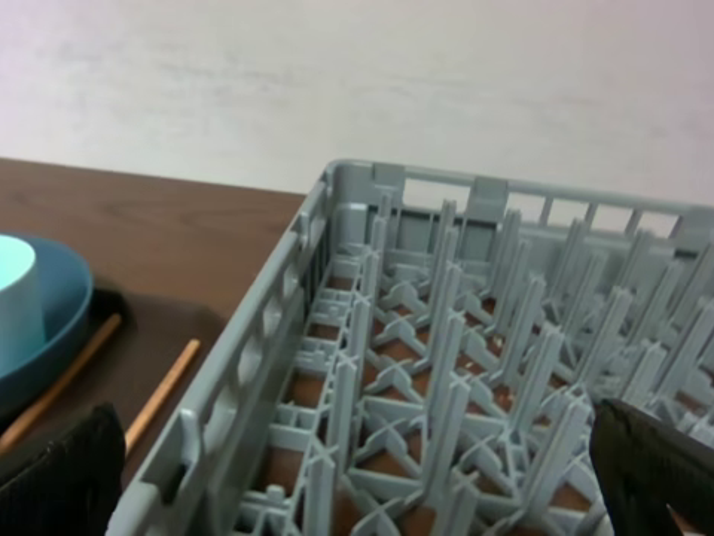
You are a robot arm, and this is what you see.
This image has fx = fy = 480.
Depth ordering question: the spot at (67, 271) in front of the spot at (136, 447) relative to the camera? Answer yes or no. Answer: No.
Which of the two, the spot at (546, 163) or the spot at (265, 369), is further from the camera? Tell me briefly. Answer: The farther one is the spot at (546, 163).
How much greater is the camera distance to the spot at (46, 139) than to the spot at (604, 374)? In centimeters, please. Tell me briefly. Answer: Roughly 25.3 cm farther from the camera.
